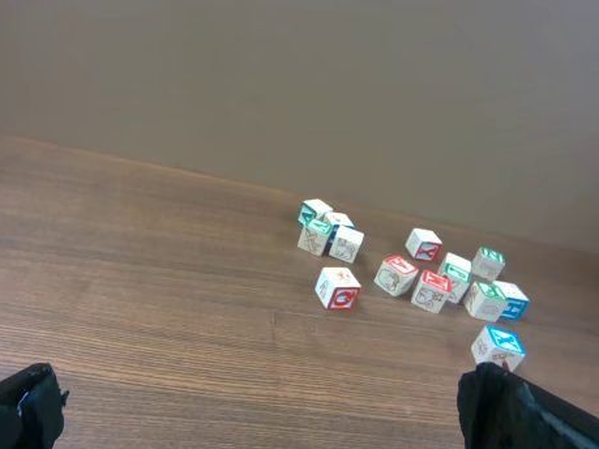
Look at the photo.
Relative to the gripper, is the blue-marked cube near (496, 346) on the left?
nope
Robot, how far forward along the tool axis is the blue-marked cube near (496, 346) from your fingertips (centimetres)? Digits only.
22.8
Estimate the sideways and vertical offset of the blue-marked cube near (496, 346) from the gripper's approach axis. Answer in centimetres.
right 20.8; down 18.5
